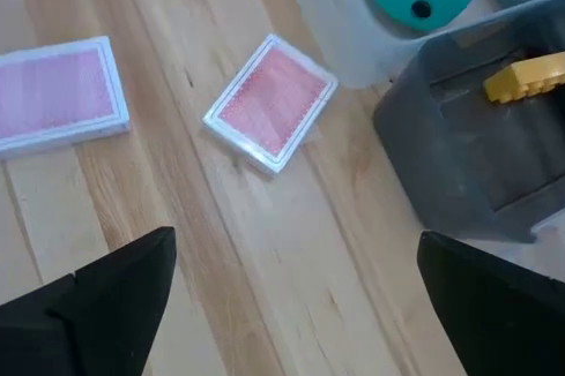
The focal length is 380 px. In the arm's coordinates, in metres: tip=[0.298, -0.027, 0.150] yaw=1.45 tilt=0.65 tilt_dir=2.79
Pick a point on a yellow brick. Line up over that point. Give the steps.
Yellow brick: at (529, 75)
Spot straight below the gripper: (238, 266)
Error right in the image ≈ 0.229 m
Error up in the image ≈ 0.151 m
Image right, in the arm's axes = (cos(yaw), sin(yaw)) = (cos(1.45), sin(1.45)) = (0.121, 0.993)
Image up, in the arm's axes = (-sin(yaw), cos(yaw)) = (-0.993, 0.121)
Move = error right × image right + error up × image up = 0.229 × (0.121, 0.993) + 0.151 × (-0.993, 0.121) = (-0.122, 0.246) m
Goal = tip + move = (0.298, -0.027) + (-0.122, 0.246) = (0.176, 0.219) m
Distance to move = √((-0.122)² + 0.246²) = 0.275 m
Lined up to begin with (within 0.02 m)? 0.275 ≥ 0.02, so no
